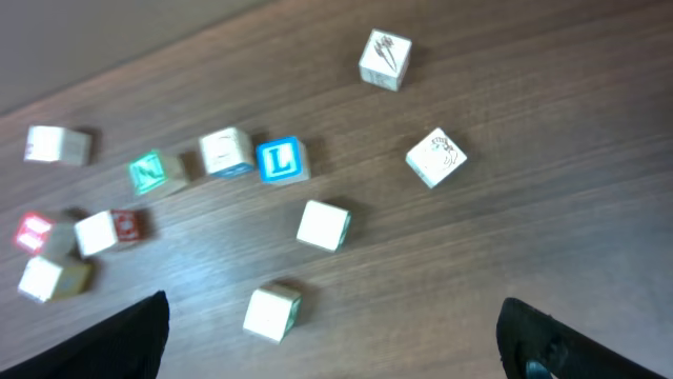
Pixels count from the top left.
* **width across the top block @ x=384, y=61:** 3.4 centimeters.
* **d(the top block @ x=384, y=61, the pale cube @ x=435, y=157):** 8.2 centimeters.
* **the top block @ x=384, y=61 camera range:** 25.6 centimeters.
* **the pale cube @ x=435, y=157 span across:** 3.3 centimeters.
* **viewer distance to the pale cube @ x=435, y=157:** 24.4 centimeters.
